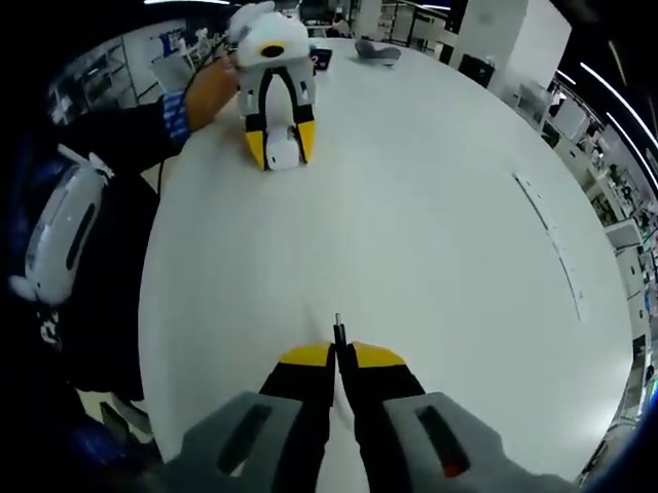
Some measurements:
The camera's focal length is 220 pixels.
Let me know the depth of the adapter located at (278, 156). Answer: The range from the camera to the adapter located at (278, 156) is 219 mm.
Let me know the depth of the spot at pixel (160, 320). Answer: The range from the camera to the spot at pixel (160, 320) is 141 mm.
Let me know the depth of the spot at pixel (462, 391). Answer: The range from the camera to the spot at pixel (462, 391) is 136 mm.
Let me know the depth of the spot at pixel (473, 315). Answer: The range from the camera to the spot at pixel (473, 315) is 171 mm.
